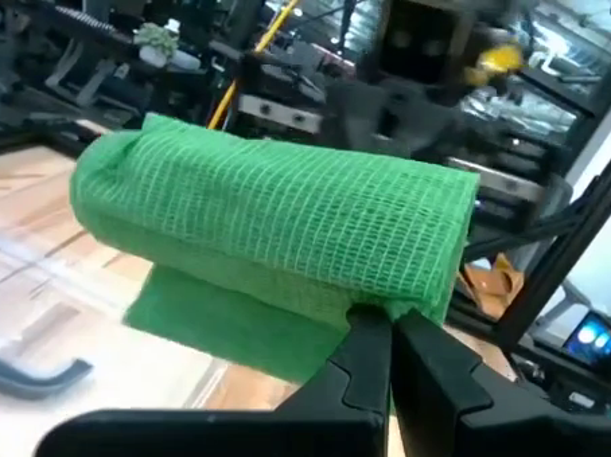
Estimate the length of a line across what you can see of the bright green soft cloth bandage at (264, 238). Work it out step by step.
Actual span ≈ 6.5 cm
Endpoints: (242, 363), (281, 143)
Span in pixels = √((281 − 242)² + (363 − 143)²) = 223 px
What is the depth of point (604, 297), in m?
2.848
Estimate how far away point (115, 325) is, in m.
0.350
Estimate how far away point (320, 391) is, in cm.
6.2
